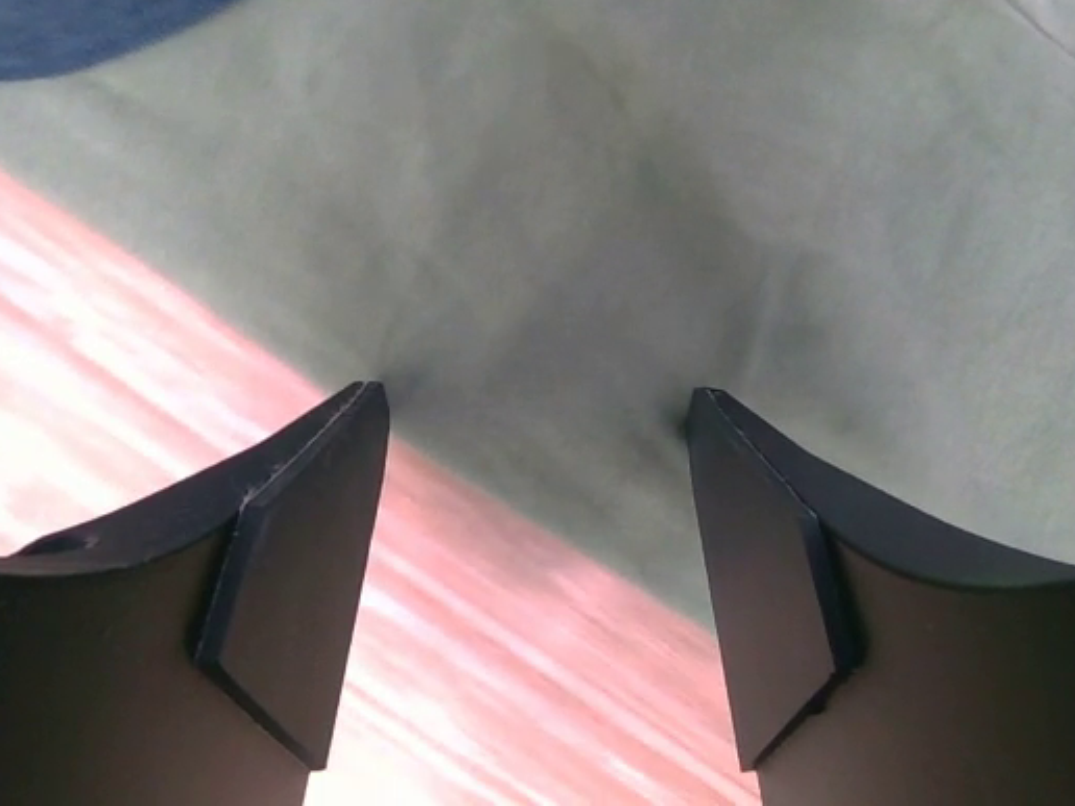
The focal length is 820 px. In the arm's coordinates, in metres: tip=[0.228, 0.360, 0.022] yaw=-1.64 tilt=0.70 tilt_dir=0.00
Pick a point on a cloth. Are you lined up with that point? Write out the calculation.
Cloth: at (801, 109)
Where the gripper would land if lowered vertically: (535, 388)
Error right in the picture: about 0.047 m
Error up in the picture: about 0.053 m
Picture right, in the arm's axes = (cos(yaw), sin(yaw)) = (cos(-1.64), sin(-1.64)) = (-0.069, -0.998)
Picture up, in the arm's axes = (-sin(yaw), cos(yaw)) = (0.998, -0.069)
Move = error right * picture right + error up * picture up = 0.047 * (-0.069, -0.998) + 0.053 * (0.998, -0.069) = (0.050, -0.051) m
Goal = tip + move = (0.228, 0.360) + (0.050, -0.051) = (0.278, 0.309) m
Distance to move = sqrt(0.050^2 + (-0.051)^2) = 0.071 m
Lined up (within 0.02 m)? 0.071 >= 0.02, so no
